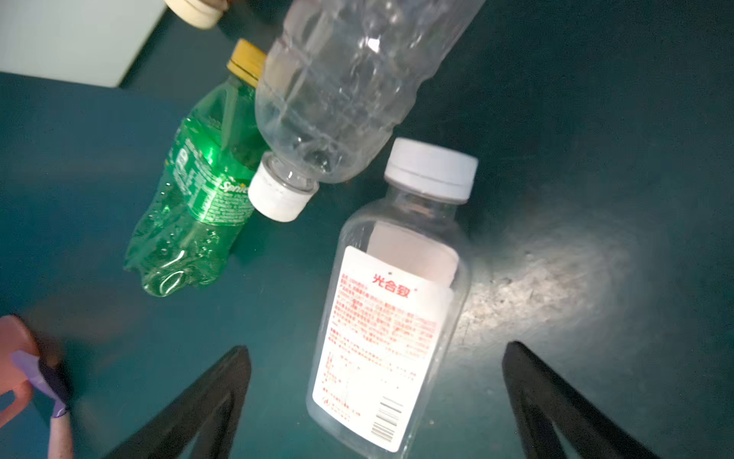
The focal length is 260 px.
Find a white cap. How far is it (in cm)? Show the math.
Position in the image: (432, 169)
Edge pixels: (389, 158), (473, 182)
Apparent size = sqrt((473 - 389)^2 + (182 - 158)^2) = 87 px
Actual size: about 3.8 cm
Depth = focal length * actual size / apparent size = 260 * 3.8 / 87 = 11.4 cm
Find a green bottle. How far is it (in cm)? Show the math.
Position in the image: (187, 230)
Edge pixels: (161, 296), (264, 55)
Apparent size = sqrt((264 - 161)^2 + (296 - 55)^2) = 262 px
Actual size: about 15.6 cm
Depth = focal length * actual size / apparent size = 260 * 15.6 / 262 = 15.5 cm
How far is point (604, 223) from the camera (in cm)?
12.4
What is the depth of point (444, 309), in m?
0.112
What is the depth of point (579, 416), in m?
0.062
